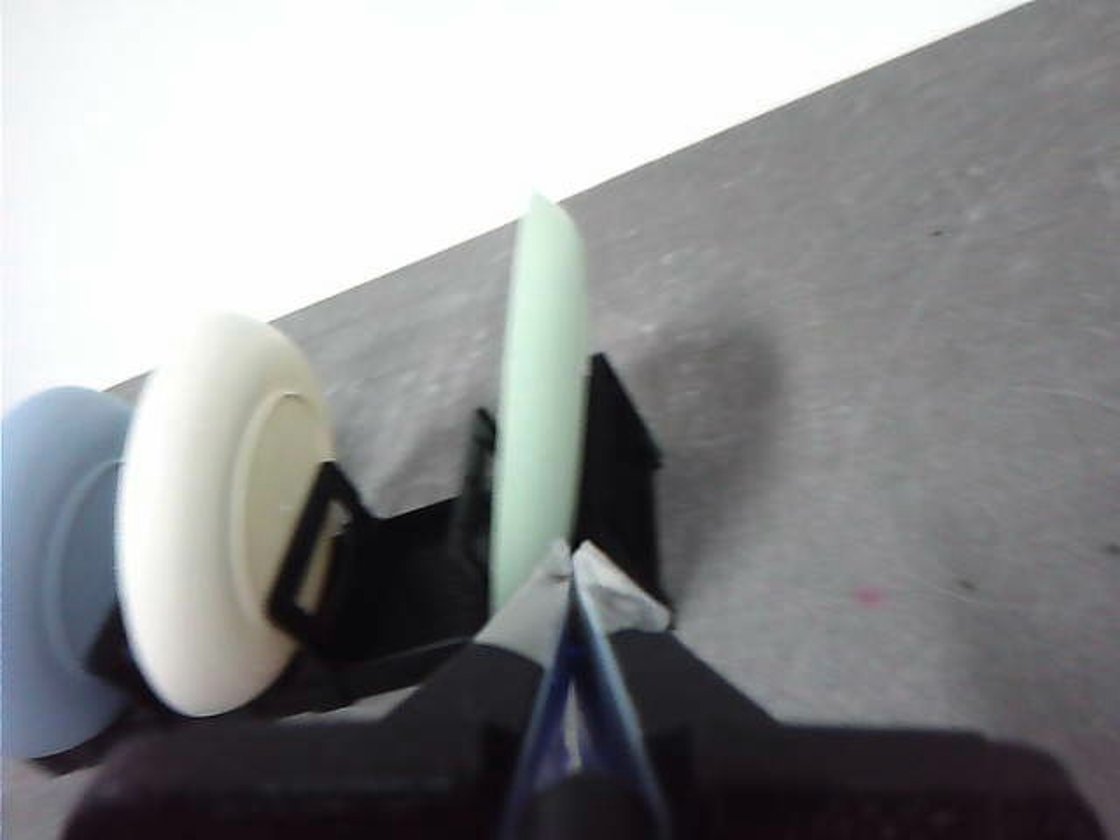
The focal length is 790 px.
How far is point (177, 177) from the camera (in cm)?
76.9
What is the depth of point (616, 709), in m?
0.087
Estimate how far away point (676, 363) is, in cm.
49.6
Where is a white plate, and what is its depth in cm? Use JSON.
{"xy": [228, 447], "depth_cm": 33.8}
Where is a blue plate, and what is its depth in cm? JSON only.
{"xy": [63, 436], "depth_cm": 39.2}
